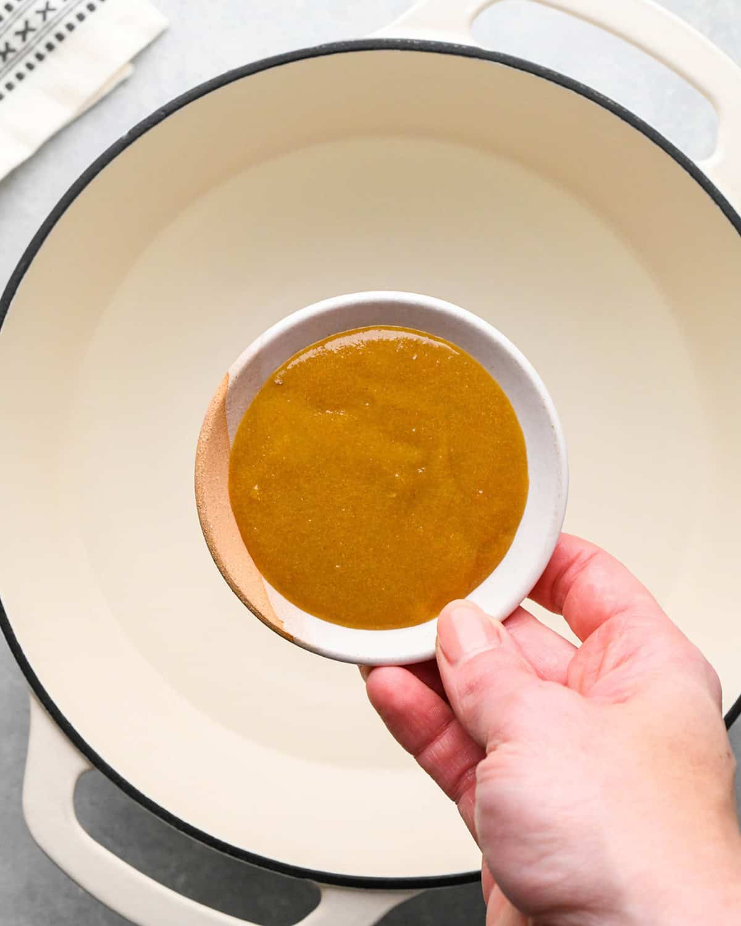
Q: Is the spot at pixel 535,557 nearer to the point the photo was taken from than the spot at pixel 596,418?
A: yes
Q: Please tell me the depth of the small shallow bowl near 320,328 as seen from the camera. Use m.
A: About 0.347 metres from the camera.
Q: Where along the depth axis is the spot at pixel 657,742, counting from the camera? Use m.
A: Around 0.300 metres.
Q: Is the spot at pixel 117,183 more distant from the camera than 0.6 metres?
A: no
